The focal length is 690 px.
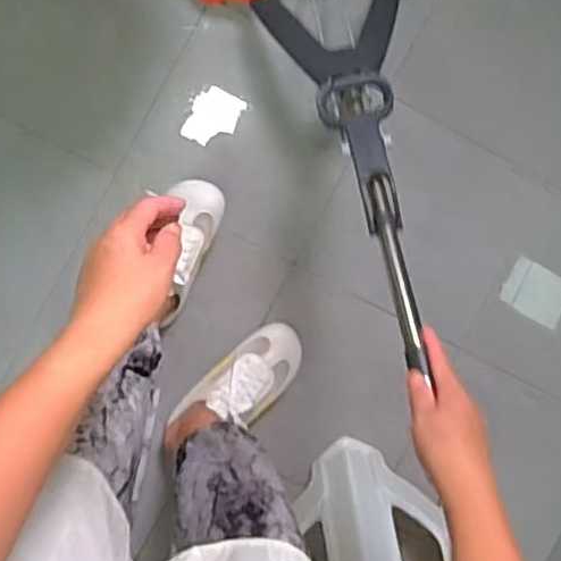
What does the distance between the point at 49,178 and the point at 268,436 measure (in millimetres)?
511

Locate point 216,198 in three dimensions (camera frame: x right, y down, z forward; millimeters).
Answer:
(-88, -121, 986)

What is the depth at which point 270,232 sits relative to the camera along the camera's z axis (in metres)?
1.104

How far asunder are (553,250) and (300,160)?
456 millimetres

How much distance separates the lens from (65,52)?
0.995 metres

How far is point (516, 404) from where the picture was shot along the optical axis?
1160mm

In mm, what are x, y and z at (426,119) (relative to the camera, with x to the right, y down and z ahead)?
(238, -262, 1079)

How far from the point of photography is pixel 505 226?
113.6 cm

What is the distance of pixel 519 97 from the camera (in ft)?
3.509

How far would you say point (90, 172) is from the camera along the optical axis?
1047mm

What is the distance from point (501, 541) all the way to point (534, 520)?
70.8 centimetres

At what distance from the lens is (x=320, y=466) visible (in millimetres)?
1160

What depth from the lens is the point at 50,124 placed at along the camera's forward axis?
1028 mm

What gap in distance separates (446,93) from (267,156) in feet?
1.008

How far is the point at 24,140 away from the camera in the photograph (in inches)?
40.70

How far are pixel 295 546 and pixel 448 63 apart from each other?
2.358ft

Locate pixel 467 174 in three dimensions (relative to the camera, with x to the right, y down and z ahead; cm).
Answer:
(31.2, -17.8, 111.3)

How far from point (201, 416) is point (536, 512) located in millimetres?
549
